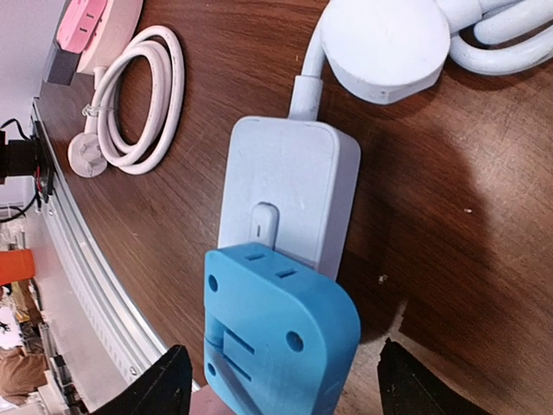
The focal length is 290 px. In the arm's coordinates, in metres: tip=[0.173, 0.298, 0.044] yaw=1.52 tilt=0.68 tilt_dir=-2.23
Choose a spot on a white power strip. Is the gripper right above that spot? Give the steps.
White power strip: at (289, 190)
Going straight down, the gripper lands at: (285, 362)
Gap right in the image: about 0.000 m
Gap up in the image: about 0.059 m
Image right, in the arm's axes = (cos(yaw), sin(yaw)) = (cos(1.52), sin(1.52)) = (0.051, 0.999)
Image up, in the arm's axes = (-sin(yaw), cos(yaw)) = (-0.999, 0.051)
Move = gap right * image right + gap up * image up = 0.000 * (0.051, 0.999) + 0.059 * (-0.999, 0.051) = (-0.059, 0.003) m
New position = tip + move = (0.173, 0.298) + (-0.059, 0.003) = (0.114, 0.301) m
Length of the move = sqrt((-0.059)^2 + 0.003^2) = 0.059 m
Lined up (within 0.02 m)? 0.059 >= 0.02, so no
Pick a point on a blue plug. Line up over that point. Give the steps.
Blue plug: at (276, 333)
Going straight down, the gripper lands at: (285, 362)
Gap right in the image: about 0.009 m (as if seen from straight overhead; perspective puts the point's pixel left of the landing spot)
Gap up in the image: about 0.022 m
Image right, in the arm's axes = (cos(yaw), sin(yaw)) = (cos(1.52), sin(1.52)) = (0.051, 0.999)
Image up, in the arm's axes = (-sin(yaw), cos(yaw)) = (-0.999, 0.051)
Move = gap right * image right + gap up * image up = 0.009 * (0.051, 0.999) + 0.022 * (-0.999, 0.051) = (-0.022, 0.010) m
New position = tip + move = (0.173, 0.298) + (-0.022, 0.010) = (0.151, 0.308) m
Length of the move = sqrt((-0.022)^2 + 0.010^2) = 0.024 m
Lined up already (within 0.02 m)? 0.024 >= 0.02, so no
